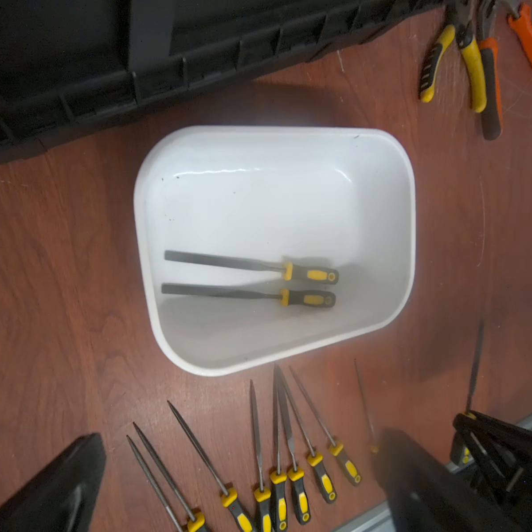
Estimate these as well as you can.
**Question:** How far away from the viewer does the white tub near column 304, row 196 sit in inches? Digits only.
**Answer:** 11.9

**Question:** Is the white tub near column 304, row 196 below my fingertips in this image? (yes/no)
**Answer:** no

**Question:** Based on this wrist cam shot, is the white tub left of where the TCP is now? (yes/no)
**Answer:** no

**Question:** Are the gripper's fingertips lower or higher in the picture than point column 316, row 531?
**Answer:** higher

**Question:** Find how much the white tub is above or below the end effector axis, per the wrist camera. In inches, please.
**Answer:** up by 0.6

